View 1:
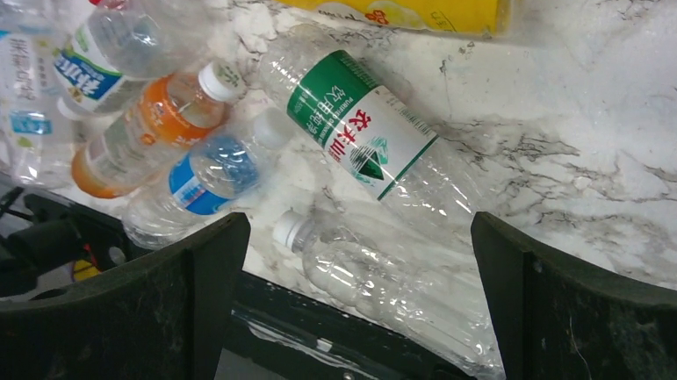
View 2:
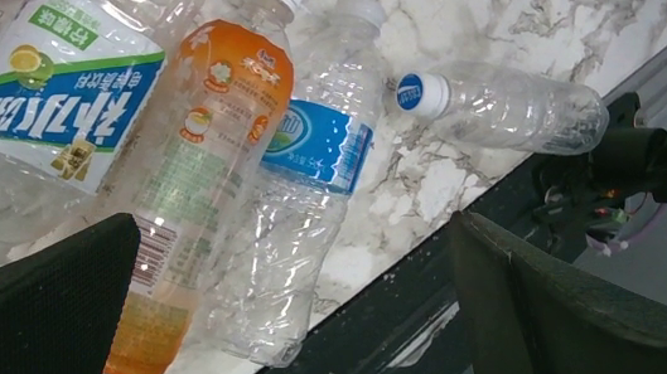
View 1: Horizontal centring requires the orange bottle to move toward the right.
